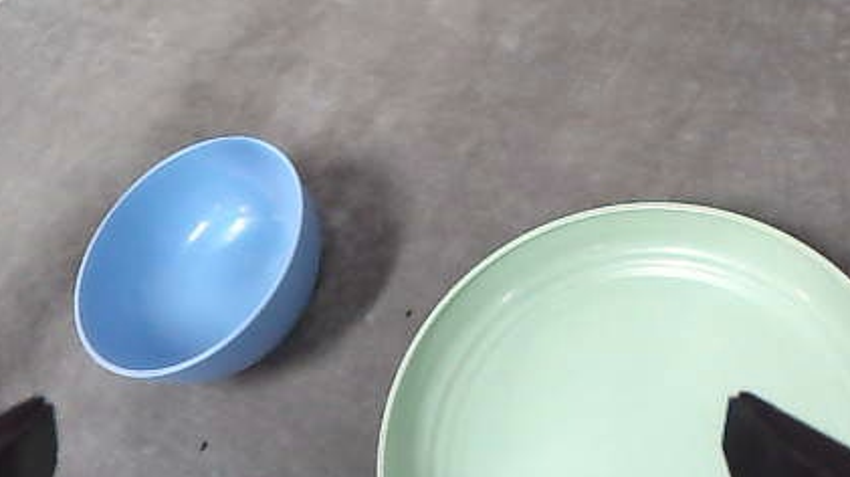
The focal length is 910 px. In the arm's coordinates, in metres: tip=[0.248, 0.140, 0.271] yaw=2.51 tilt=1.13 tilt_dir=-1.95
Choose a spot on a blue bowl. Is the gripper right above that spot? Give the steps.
Blue bowl: pixel (196, 257)
Spot straight below the gripper: below the image
Gap right in the image: about -0.234 m
Gap up in the image: about 0.247 m
Image right, in the arm's axes = (cos(yaw), sin(yaw)) = (cos(2.51), sin(2.51)) = (-0.807, 0.590)
Image up, in the arm's axes = (-sin(yaw), cos(yaw)) = (-0.590, -0.807)
Move = gap right * image right + gap up * image up = -0.234 * (-0.807, 0.590) + 0.247 * (-0.590, -0.807) = (0.043, -0.337) m
New position = tip + move = (0.248, 0.140) + (0.043, -0.337) = (0.291, -0.197) m
Length of the move = sqrt(0.043^2 + (-0.337)^2) = 0.340 m
Lined up (within 0.02 m)? 0.340 >= 0.02, so no
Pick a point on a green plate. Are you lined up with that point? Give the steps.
Green plate: pixel (655, 447)
Spot straight below the gripper: below the image
Gap right in the image: about -0.011 m
Gap up in the image: about 0.098 m
Image right, in the arm's axes = (cos(yaw), sin(yaw)) = (cos(2.51), sin(2.51)) = (-0.807, 0.590)
Image up, in the arm's axes = (-sin(yaw), cos(yaw)) = (-0.590, -0.807)
Move = gap right * image right + gap up * image up = -0.011 * (-0.807, 0.590) + 0.098 * (-0.590, -0.807) = (-0.049, -0.086) m
New position = tip + move = (0.248, 0.140) + (-0.049, -0.086) = (0.199, 0.054) m
Length of the move = sqrt((-0.049)^2 + (-0.086)^2) = 0.099 m
Lined up (within 0.02 m)? 0.099 >= 0.02, so no
